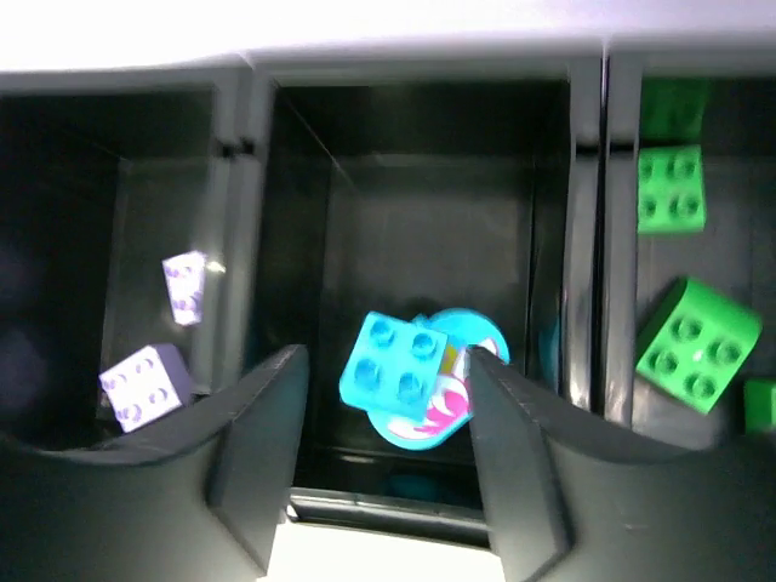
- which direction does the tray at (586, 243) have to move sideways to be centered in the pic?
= left
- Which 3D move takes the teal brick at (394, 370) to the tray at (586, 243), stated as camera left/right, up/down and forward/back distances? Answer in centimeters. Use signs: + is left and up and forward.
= (-5.7, 4.3, -3.1)
